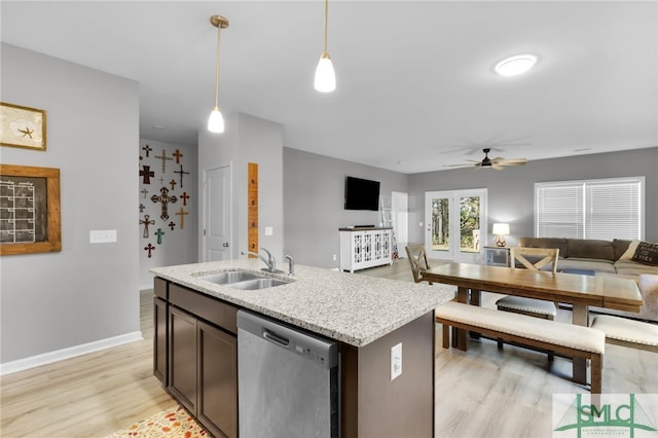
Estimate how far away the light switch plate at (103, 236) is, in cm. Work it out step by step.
Opposite edges: (89, 237), (117, 236)
Real size ≈ 26.0 cm
Size in the image = √((117 - 89)² + (237 - 236)²) = 28 px
Focal length ≈ 310 px
Depth = focal length × real size / size in the image = 310 × 26.0 / 28 = 287.9 cm
